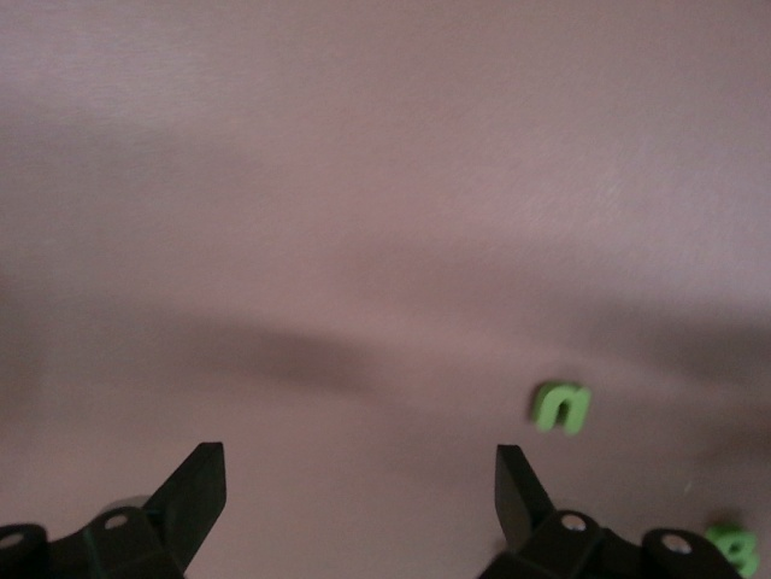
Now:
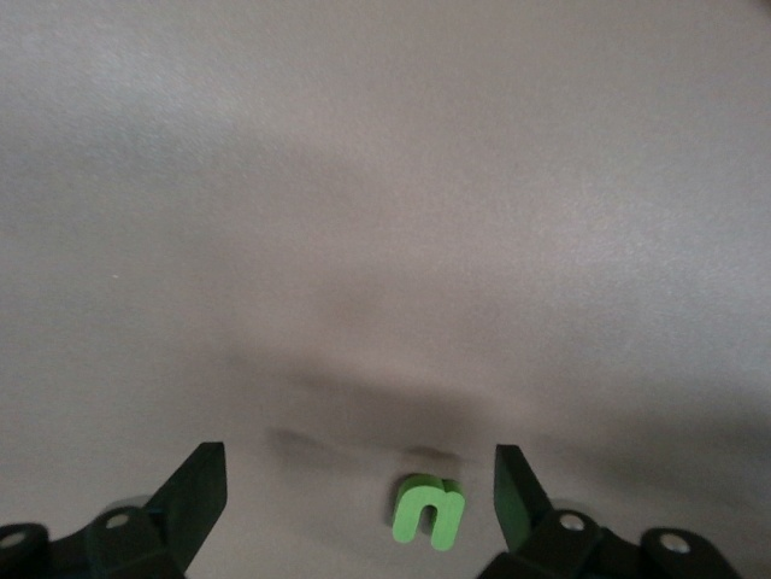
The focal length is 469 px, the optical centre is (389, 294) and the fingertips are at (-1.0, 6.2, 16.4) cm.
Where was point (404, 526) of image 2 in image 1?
[545, 420]
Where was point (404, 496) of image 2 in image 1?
[546, 397]
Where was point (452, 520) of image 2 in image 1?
[581, 410]
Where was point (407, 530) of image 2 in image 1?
[547, 422]
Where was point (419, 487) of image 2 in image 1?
[556, 389]
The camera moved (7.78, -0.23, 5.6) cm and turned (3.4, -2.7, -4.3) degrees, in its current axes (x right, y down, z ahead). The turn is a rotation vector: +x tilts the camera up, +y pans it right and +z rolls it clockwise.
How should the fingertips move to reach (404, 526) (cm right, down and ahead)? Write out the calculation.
In image 1: (545, 420)
Lens distortion: small
With the camera's turn undone = (545, 420) rotated by (-3.4, 2.7, 4.3) degrees = (562, 465)
Shift in x = 562 − 404 = 158 px
Pixels from centre = 562 − 389 = 173 px
Depth = (focal length × move right − pixels from centre × move ahead) / shift = (469 × 7.78 − 173 × 5.6) / 158 = (3648.82 − 968.8) / 158 = 2680.02 / 158 = 17.0 cm
Right of the camera = (x − centre x) × depth / focal length = (404 − 389) × 17.0 / 469 = 0.5 cm
Down from the camera = (y − centre y) × depth / focal length = (526 − 294) × 17.0 / 469 = 8.4 cm
Offset = (right, down, depth) − fingertips = (0.5, 8.4, 17.0) − (-1.0, 6.2, 16.4) = (1.5, 2.2, 0.6) cm
Would the fingertips close on that exact spot? no
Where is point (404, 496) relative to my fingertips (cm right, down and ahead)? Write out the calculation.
In image 1: (546, 397)
Lens distortion: small
With the camera's turn undone = (546, 397) rotated by (-3.4, 2.7, 4.3) degrees = (564, 441)
Shift in x = 564 − 404 = 160 px
Pixels from centre = 564 − 389 = 175 px
Depth = (focal length × move right − pixels from centre × move ahead) / shift = (469 × 7.78 − 175 × 5.6) / 160 = (3648.82 − 980) / 160 = 2668.82 / 160 = 16.7 cm
Right of the camera = (x − centre x) × depth / focal length = (404 − 389) × 16.7 / 469 = 0.5 cm
Down from the camera = (y − centre y) × depth / focal length = (496 − 294) × 16.7 / 469 = 7.2 cm
Offset = (right, down, depth) − fingertips = (0.5, 7.2, 16.7) − (-1.0, 6.2, 16.4) = (1.5, 1.0, 0.3) cm
Would the fingertips close on that exact spot? maybe
